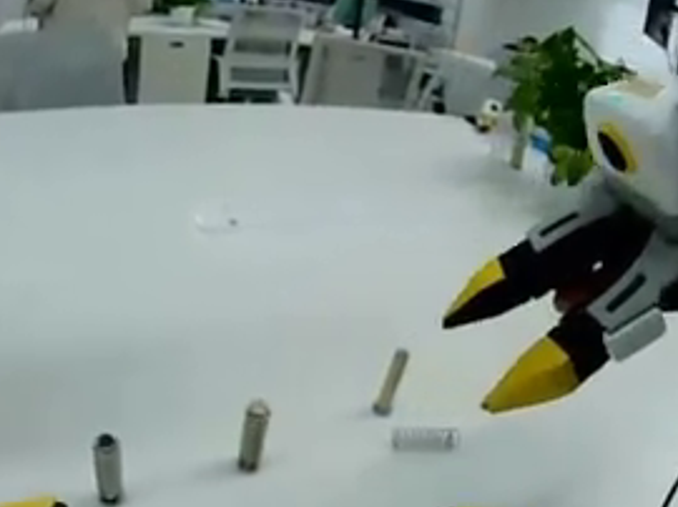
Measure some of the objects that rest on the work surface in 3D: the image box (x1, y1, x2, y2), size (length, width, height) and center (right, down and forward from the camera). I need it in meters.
- small metal cylinder: [93, 434, 123, 504]; [0.014, 0.012, 0.057]; [-0.129, 0.130, 0.268] m

